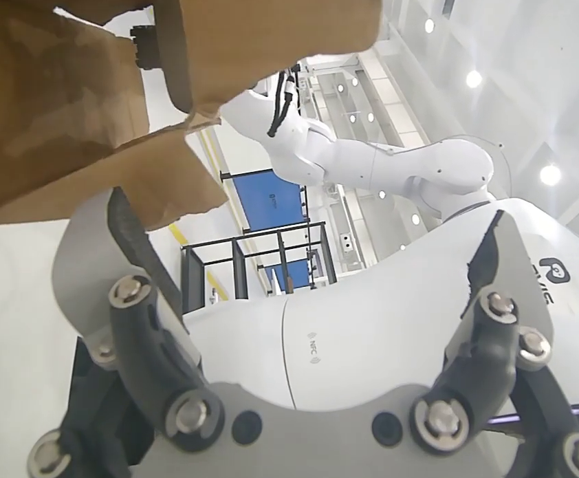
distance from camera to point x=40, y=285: 0.31m.
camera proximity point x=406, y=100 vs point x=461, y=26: Point x=461, y=26.
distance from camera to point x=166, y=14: 0.13m.
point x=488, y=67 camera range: 4.18m.
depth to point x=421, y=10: 5.09m.
